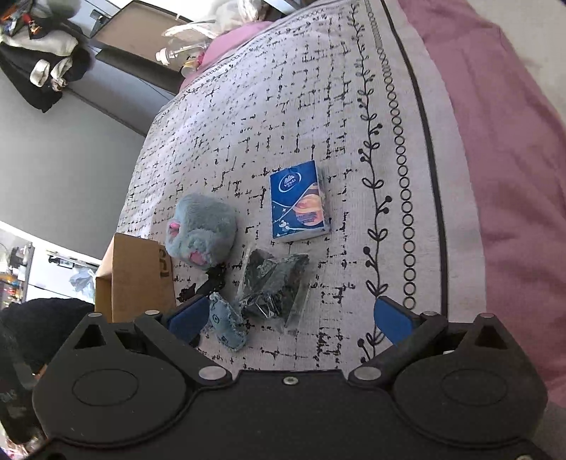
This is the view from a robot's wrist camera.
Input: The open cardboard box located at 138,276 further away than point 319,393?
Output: Yep.
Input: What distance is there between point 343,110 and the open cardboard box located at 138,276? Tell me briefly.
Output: I'd say 13.6 inches.
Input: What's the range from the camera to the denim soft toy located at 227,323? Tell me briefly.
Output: Around 9.6 inches.
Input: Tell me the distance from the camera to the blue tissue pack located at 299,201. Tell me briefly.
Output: It's about 9.8 inches away.
